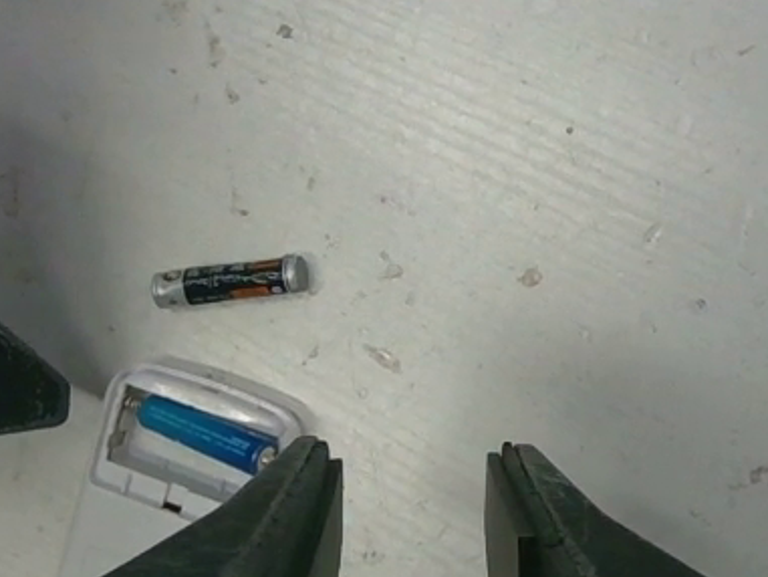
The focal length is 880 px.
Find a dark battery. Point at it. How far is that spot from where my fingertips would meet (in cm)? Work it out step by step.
Where the fingertips would meet: pixel (411, 455), depth ≈ 14.9 cm
Dark battery: pixel (277, 277), depth ≈ 23.2 cm
Forward = object depth - fingertip depth = 23.2 - 14.9 = 8.3 cm
Right of the fingertips ≈ -3.7 cm
Down from the fingertips ≈ -3.7 cm
Total distance = √(forward² + right² + down²) = √(8.3² + (-3.7)² + (-3.7)²) = 9.8 cm
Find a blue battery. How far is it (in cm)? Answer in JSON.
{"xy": [176, 420], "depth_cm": 23.6}
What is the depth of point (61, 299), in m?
0.253
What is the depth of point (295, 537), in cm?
10.5
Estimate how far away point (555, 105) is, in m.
0.226
